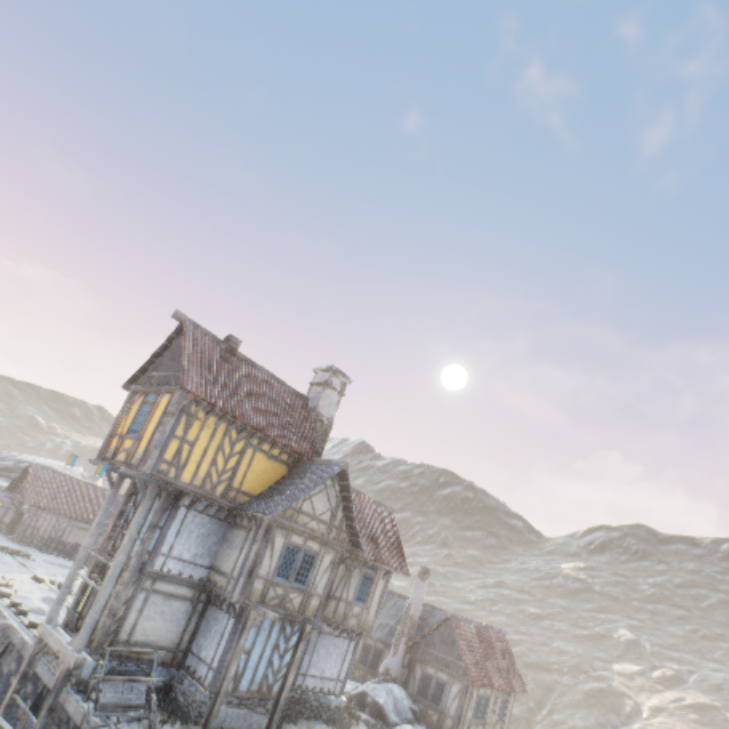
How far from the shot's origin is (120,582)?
17.3m

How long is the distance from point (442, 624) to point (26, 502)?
3303cm

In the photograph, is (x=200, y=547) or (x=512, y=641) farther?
(x=512, y=641)

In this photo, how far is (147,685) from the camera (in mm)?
14909

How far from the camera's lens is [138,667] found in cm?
1627

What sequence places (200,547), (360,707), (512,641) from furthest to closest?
(512,641) > (360,707) > (200,547)

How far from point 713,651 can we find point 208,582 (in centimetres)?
9042

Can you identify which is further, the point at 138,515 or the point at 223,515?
the point at 223,515

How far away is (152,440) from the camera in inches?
671

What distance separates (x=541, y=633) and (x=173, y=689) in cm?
7049

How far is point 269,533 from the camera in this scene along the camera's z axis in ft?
58.4

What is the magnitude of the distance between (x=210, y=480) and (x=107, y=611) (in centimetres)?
563

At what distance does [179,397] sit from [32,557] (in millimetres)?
27376

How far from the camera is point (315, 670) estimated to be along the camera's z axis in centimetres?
2074

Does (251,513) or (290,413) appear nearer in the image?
(251,513)

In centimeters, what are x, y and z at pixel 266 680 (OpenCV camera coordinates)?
(-359, 1160, 1740)

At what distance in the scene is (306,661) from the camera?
67.1 ft

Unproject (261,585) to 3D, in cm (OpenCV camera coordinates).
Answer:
(-368, 799, 1740)

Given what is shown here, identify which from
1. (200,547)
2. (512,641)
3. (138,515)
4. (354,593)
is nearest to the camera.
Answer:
(138,515)

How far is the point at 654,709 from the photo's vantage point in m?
54.3

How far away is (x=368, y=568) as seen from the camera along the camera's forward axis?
884 inches

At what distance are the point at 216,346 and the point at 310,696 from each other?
15.2 m

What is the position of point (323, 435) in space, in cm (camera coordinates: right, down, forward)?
(-192, 354, 2382)
